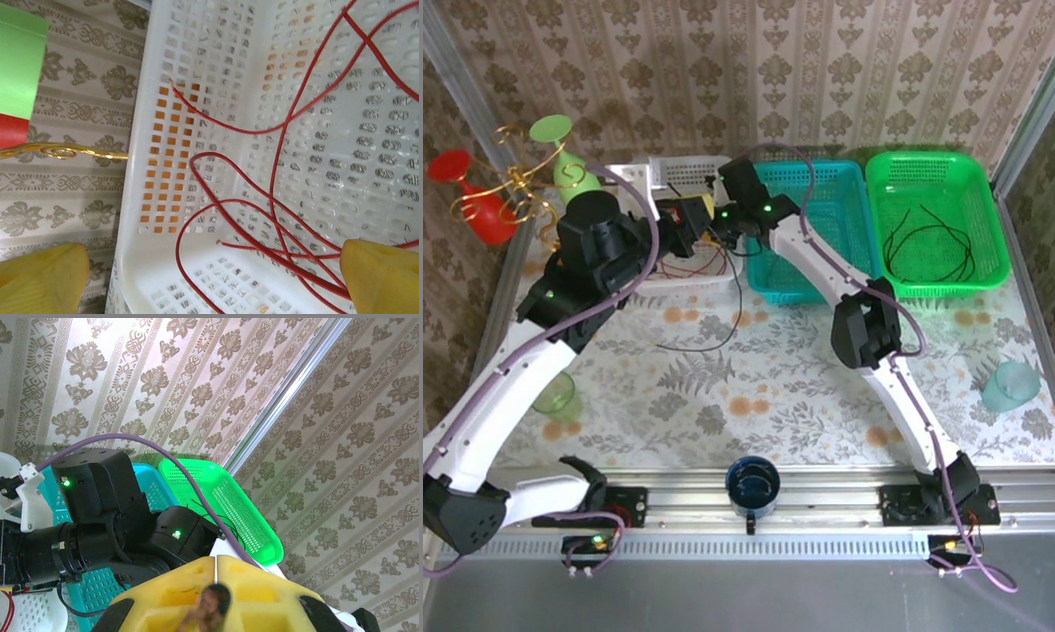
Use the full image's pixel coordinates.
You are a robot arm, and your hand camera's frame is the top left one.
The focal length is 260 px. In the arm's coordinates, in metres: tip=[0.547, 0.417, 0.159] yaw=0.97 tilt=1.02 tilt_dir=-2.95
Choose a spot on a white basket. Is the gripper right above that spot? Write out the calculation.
White basket: pixel (196, 66)
Where the gripper would land: (354, 230)
Error right in the picture: about -0.091 m
Error up in the picture: about 0.143 m
Picture right, in the arm's axes = (cos(yaw), sin(yaw)) = (cos(0.97), sin(0.97)) = (0.565, 0.825)
Picture up, in the arm's axes = (-sin(yaw), cos(yaw)) = (-0.825, 0.565)
Move = error right * picture right + error up * picture up = -0.091 * (0.565, 0.825) + 0.143 * (-0.825, 0.565) = (-0.169, 0.006) m
Goal = tip + move = (0.547, 0.417) + (-0.169, 0.006) = (0.378, 0.423) m
Length of the move = sqrt((-0.169)^2 + 0.006^2) = 0.169 m
Lined up (within 0.02 m)? 0.169 >= 0.02, so no
